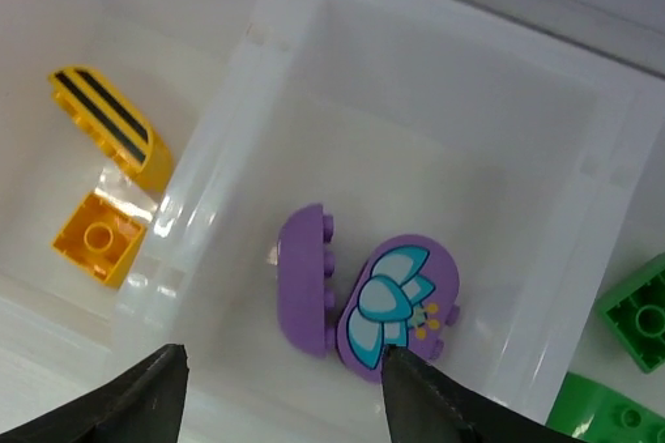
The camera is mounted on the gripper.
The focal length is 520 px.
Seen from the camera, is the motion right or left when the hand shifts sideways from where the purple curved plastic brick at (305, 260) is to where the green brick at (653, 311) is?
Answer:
right
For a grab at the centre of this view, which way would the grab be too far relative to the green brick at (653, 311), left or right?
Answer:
left
